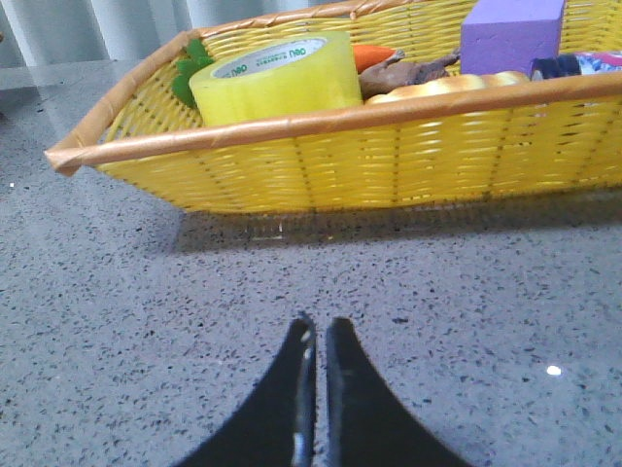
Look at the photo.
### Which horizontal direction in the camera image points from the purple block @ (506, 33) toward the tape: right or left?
left

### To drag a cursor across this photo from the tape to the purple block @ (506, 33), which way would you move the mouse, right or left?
right

